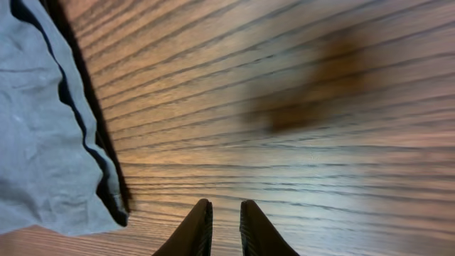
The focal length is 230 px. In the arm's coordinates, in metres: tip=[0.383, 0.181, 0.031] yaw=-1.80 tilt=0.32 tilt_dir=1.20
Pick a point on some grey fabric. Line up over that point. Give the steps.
Grey fabric: at (52, 174)
Spot straight below the gripper: (247, 164)
Gap right in the image ~ -0.166 m
Gap up in the image ~ -0.043 m
Image right, in the arm's axes = (cos(yaw), sin(yaw)) = (cos(-1.80), sin(-1.80)) = (-0.227, -0.974)
Image up, in the arm's axes = (-sin(yaw), cos(yaw)) = (0.974, -0.227)
Move = gap right * image right + gap up * image up = -0.166 * (-0.227, -0.974) + (-0.043) * (0.974, -0.227) = (-0.004, 0.171) m
Goal = tip + move = (0.383, 0.181) + (-0.004, 0.171) = (0.379, 0.352) m
Length of the move = sqrt((-0.004)**2 + 0.171**2) = 0.171 m
Lined up already (within 0.02 m)? 0.171 >= 0.02, so no
